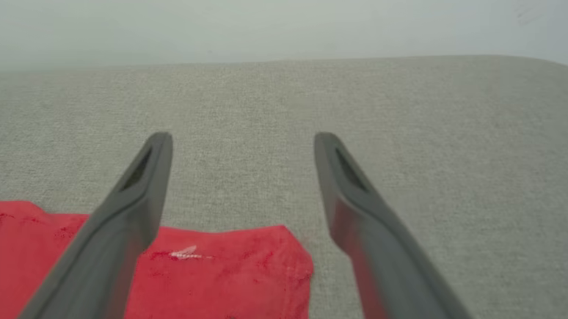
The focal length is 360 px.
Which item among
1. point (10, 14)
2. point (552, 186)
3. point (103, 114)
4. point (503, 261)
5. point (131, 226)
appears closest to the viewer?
point (131, 226)

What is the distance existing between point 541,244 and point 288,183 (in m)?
0.161

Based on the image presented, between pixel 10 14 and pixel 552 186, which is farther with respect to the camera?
pixel 10 14

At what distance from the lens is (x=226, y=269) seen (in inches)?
8.29

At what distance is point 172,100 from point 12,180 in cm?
15.6

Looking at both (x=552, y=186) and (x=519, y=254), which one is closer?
(x=519, y=254)

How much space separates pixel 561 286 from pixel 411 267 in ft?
0.686

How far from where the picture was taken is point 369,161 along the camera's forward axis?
0.287 meters

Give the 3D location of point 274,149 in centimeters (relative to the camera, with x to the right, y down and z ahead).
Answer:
(-0.9, -0.8, 29.6)

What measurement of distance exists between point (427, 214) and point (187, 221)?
0.527 feet

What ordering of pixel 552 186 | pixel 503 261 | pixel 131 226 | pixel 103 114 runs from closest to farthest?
pixel 131 226
pixel 503 261
pixel 552 186
pixel 103 114

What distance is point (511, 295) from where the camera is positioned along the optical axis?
219mm

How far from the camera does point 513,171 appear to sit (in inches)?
11.23

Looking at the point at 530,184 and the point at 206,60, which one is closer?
the point at 530,184

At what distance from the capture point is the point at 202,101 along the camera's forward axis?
35.1 centimetres

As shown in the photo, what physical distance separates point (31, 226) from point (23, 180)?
6.1 cm

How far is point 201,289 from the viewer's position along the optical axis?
0.677 feet

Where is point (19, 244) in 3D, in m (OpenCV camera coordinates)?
(-0.174, 0.057, 0.221)

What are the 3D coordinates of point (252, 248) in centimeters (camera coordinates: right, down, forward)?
(-1.9, 5.2, 21.6)

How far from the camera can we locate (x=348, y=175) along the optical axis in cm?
9.4

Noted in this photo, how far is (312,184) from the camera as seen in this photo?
26.9 cm

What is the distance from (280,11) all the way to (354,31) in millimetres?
120

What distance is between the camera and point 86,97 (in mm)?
360
